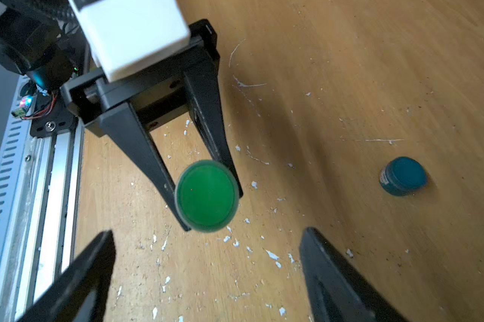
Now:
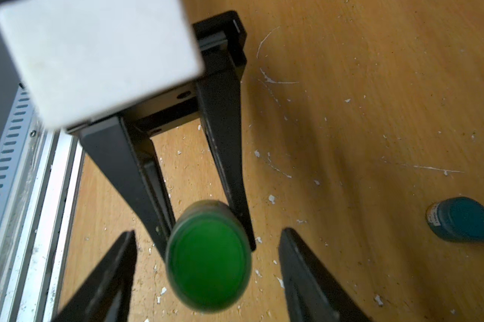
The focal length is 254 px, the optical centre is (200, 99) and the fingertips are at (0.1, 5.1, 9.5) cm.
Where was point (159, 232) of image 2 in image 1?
[166, 188]
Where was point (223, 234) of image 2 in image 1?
[216, 175]
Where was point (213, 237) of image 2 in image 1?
[209, 178]
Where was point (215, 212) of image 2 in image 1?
[209, 161]
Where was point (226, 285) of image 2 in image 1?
[222, 211]
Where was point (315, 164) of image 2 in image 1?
[288, 150]
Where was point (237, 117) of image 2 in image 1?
[218, 99]
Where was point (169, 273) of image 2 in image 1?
[179, 209]
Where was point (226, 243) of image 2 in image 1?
[219, 181]
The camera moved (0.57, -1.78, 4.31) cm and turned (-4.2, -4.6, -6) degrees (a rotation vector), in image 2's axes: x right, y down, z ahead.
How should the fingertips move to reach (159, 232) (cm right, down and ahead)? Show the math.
Same point in image 1: (166, 188)
Lens distortion: small
Corrected for the turn = (166, 188) rotated by (4.2, 4.6, 6) degrees = (179, 164)
Disparity in y = 164 - 232 = -68 px
Pixels from centre = 164 - 99 = 65 px
Depth = (focal length * move down - pixels from centre * move ahead) / disparity = (254 * (-1.78) - 65 * 4.31) / (-68) = (-452.12 - 280.15) / (-68) = -732.27 / (-68) = 10.8 cm
Right of the camera: about -1.8 cm
Down from the camera: about 5.3 cm
From the fingertips = (right, down, depth) - fingertips = (-1.8, 5.3, 10.8) - (0.1, 5.1, 9.5) = (-1.9, 0.2, 1.3) cm
Between the fingers? maybe
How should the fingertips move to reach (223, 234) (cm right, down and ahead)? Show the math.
Same point in image 1: (216, 175)
Lens distortion: small
Corrected for the turn = (216, 175) rotated by (4.2, 4.6, 6) degrees = (229, 158)
Disparity in y = 158 - 234 = -76 px
Pixels from centre = 158 - 99 = 59 px
Depth = (focal length * move down - pixels from centre * move ahead) / disparity = (254 * (-1.78) - 59 * 4.31) / (-76) = (-452.12 - 254.29) / (-76) = -706.41 / (-76) = 9.3 cm
Right of the camera: about 0.8 cm
Down from the camera: about 4.6 cm
From the fingertips = (right, down, depth) - fingertips = (0.8, 4.6, 9.3) - (0.1, 5.1, 9.5) = (0.7, -0.5, -0.2) cm
Between the fingers? yes
